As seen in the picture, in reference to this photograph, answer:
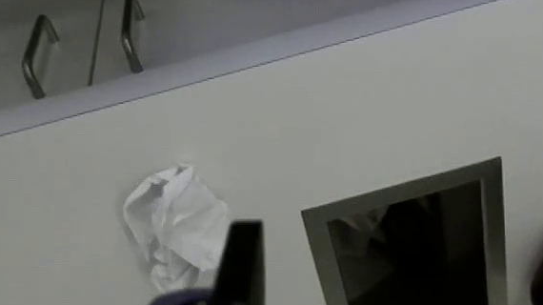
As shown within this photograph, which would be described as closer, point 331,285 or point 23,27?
point 331,285

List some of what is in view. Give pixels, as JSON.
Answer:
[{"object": "bin", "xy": [418, 300]}]

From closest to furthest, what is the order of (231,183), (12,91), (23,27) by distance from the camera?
(231,183) → (12,91) → (23,27)

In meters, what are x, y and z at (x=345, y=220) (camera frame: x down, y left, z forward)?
(0.058, -0.063, 0.586)

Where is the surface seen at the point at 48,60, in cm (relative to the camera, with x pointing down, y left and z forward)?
(-7.9, 19.0, 61.7)

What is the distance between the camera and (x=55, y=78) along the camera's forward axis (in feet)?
1.90

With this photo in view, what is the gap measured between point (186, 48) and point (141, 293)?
0.661ft

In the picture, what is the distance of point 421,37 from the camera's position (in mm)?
472

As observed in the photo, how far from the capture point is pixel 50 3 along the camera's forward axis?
2.387ft

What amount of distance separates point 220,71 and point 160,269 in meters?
0.16

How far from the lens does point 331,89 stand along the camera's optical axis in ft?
1.59

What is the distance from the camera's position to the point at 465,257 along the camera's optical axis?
0.64 m

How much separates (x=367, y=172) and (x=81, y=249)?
22.4 cm

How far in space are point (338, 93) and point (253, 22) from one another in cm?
13.4

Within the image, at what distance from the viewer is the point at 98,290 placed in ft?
1.85

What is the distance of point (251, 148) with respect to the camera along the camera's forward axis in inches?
19.88

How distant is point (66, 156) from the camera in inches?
19.23

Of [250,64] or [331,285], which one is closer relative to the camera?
[250,64]
